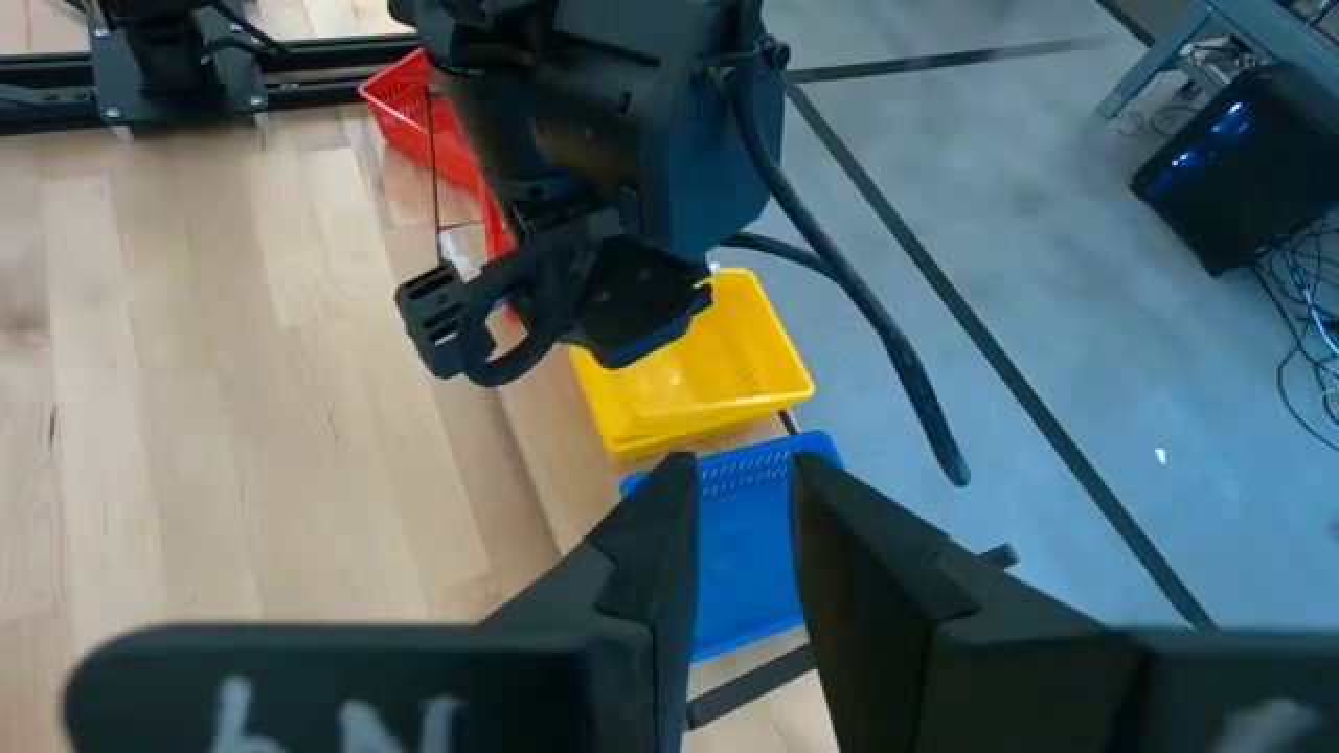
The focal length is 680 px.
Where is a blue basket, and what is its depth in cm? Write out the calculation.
Pixel: (745, 563)
Endpoints: (764, 637), (770, 442)
Apparent span = √((770 − 764)² + (637 − 442)²) = 195 px
Physical span ≈ 12.6 cm
Depth = focal length × physical span ÷ apparent span = 680 × 12.6 ÷ 195 = 43.9 cm
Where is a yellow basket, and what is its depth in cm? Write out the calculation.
Pixel: (722, 377)
Endpoints: (595, 419), (780, 326)
Apparent span = √((780 − 595)² + (419 − 326)²) = 207 px
Physical span ≈ 15.2 cm
Depth = focal length × physical span ÷ apparent span = 680 × 15.2 ÷ 207 = 49.9 cm
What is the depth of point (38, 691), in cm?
38.4
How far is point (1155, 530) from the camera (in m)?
1.723
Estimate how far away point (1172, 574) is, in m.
1.666
